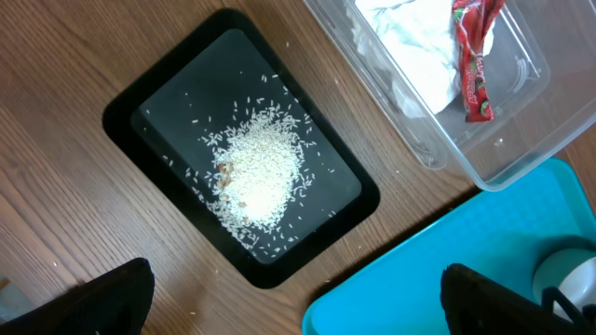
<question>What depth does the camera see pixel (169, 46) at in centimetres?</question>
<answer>33.2 cm</answer>
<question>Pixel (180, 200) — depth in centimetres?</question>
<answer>36.8 cm</answer>
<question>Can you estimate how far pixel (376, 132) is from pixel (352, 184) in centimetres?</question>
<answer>7.1 cm</answer>
